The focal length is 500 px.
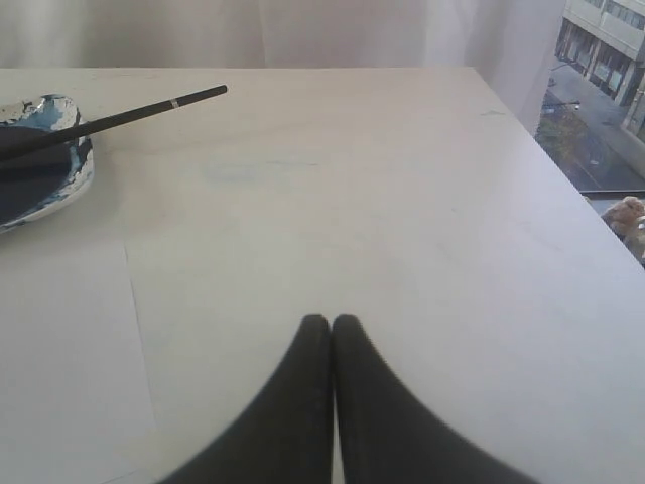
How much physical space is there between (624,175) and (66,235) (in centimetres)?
200.6

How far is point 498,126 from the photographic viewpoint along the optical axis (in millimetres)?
551

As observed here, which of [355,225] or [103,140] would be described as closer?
[355,225]

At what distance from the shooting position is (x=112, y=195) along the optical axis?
0.437 meters

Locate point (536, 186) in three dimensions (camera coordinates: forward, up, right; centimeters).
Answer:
(45.4, 3.1, 19.5)

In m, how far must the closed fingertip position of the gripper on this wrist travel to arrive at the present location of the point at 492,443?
0.180

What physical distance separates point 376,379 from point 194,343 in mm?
240

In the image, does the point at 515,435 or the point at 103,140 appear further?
the point at 103,140

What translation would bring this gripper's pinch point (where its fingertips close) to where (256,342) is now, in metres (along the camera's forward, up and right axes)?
(0.186, -0.041, -0.042)

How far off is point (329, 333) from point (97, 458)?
0.670 ft

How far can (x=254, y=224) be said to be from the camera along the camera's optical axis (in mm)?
403

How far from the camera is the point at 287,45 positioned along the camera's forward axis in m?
0.761

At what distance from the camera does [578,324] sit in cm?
32.1

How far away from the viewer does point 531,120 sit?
83.7cm

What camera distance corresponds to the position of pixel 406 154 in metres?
0.499

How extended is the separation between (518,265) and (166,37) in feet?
2.020

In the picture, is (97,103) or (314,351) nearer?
(314,351)

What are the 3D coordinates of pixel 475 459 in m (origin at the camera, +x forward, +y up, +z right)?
(0.063, -0.030, 0.019)

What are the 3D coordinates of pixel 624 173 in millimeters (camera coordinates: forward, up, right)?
(1887, 176, 1139)

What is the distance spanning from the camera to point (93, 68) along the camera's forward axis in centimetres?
76.2

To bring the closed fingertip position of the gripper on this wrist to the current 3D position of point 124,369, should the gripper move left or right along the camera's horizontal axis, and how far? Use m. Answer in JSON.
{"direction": "left", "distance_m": 0.116}

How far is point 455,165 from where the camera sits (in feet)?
1.579

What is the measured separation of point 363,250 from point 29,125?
38.8cm

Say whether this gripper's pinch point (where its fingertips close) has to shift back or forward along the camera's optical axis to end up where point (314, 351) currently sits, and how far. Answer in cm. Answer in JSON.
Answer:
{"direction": "back", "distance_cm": 2.2}

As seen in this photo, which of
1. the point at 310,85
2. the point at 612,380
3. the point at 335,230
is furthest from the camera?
the point at 310,85

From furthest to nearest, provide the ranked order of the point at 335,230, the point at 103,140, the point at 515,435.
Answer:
the point at 103,140 > the point at 335,230 > the point at 515,435

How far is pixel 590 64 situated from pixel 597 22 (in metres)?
0.172
